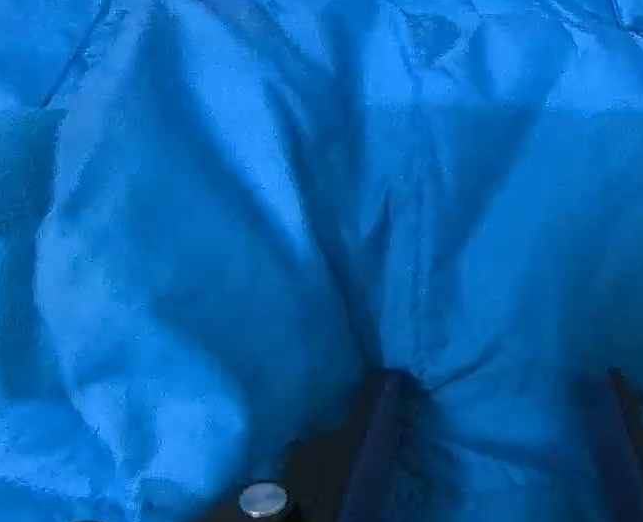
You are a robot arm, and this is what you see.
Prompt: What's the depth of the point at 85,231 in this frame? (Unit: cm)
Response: Relative to the camera, the point at 85,231 sits at a depth of 10.0 centimeters.

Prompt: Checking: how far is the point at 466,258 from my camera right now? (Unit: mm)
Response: In camera coordinates, the point at 466,258 has a depth of 118 millimeters.

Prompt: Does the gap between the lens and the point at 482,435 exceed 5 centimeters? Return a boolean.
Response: true

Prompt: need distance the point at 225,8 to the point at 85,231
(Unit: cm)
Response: Taking depth into account, the point at 225,8 and the point at 85,231 are 6.0 centimeters apart.

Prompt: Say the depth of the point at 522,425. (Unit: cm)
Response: From where the picture was taken, the point at 522,425 is about 10.6 centimeters away.

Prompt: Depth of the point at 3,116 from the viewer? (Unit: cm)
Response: The depth of the point at 3,116 is 13.4 centimeters.

